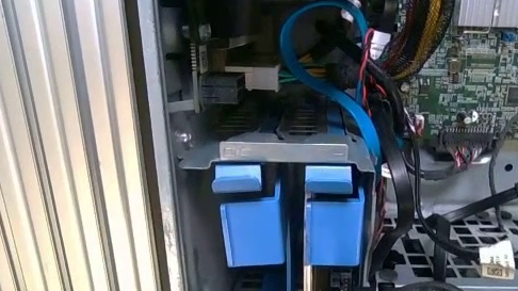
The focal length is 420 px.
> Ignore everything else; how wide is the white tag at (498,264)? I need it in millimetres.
13
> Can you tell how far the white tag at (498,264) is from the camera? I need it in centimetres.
16.9
